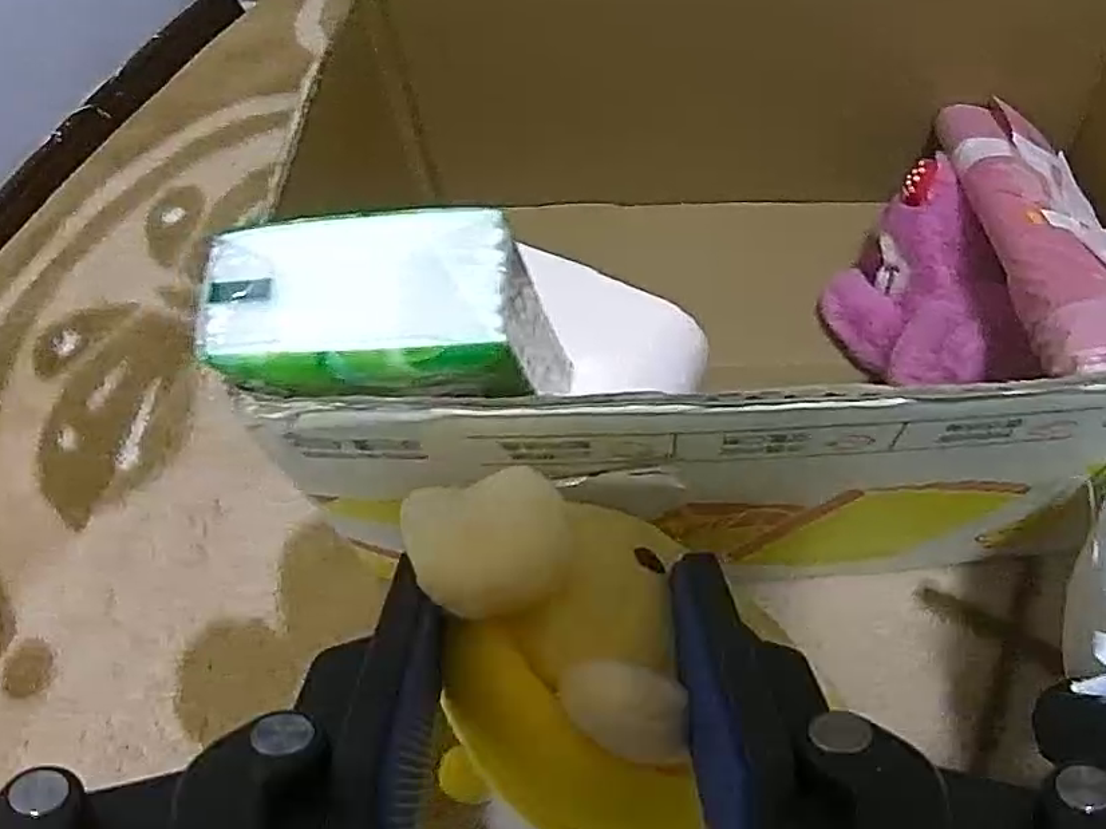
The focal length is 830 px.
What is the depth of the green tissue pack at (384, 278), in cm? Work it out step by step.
Actual size ≈ 2.9 cm
Opposite edges: (384, 213), (384, 397)
Apparent size = 397 - 213 = 184 px
Depth = focal length * actual size / apparent size = 830 * 2.9 / 184 = 13.1 cm
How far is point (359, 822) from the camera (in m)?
0.068
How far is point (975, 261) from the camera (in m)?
0.210
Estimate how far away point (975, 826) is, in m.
0.065
